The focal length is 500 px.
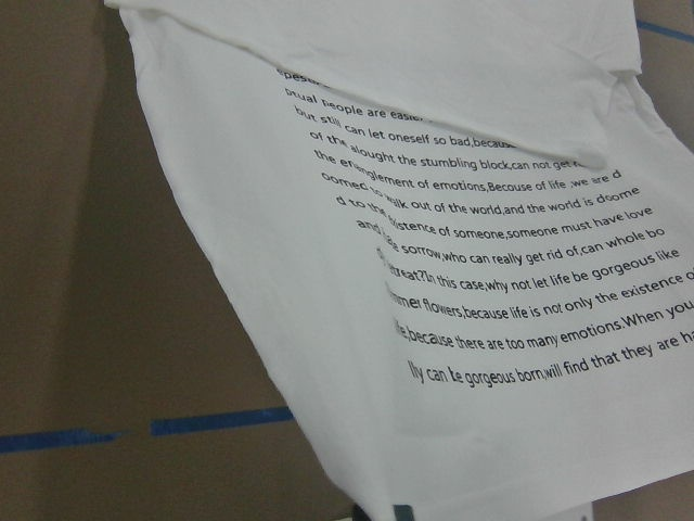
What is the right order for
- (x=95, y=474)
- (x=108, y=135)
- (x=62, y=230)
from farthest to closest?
(x=108, y=135) → (x=62, y=230) → (x=95, y=474)

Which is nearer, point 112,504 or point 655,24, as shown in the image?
point 112,504

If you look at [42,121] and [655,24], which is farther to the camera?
[655,24]

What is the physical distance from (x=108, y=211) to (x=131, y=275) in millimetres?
48

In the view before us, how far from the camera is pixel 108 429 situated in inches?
12.55

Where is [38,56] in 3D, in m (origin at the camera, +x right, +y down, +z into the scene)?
(-0.219, -0.146, 0.355)

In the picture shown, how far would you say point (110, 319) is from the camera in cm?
33.2

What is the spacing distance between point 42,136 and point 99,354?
157mm

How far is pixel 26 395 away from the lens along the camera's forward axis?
0.306 meters

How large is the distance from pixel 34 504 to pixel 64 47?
0.998 feet

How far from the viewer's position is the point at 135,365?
0.332m

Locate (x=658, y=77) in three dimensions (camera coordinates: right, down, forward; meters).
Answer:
(0.385, -0.230, 0.622)

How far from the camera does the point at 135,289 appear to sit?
1.119ft

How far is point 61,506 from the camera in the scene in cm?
29.7

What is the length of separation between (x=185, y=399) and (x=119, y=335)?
61 millimetres

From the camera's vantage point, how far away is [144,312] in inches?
13.39

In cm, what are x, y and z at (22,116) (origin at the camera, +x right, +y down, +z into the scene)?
(-22.4, -10.1, 34.6)

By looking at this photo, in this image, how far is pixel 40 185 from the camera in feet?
1.102

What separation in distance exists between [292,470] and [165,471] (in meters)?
0.083

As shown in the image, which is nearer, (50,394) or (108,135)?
(50,394)

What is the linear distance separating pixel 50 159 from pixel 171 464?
0.724ft

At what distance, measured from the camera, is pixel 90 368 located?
1.056 feet

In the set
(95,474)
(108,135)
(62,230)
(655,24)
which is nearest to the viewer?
(95,474)
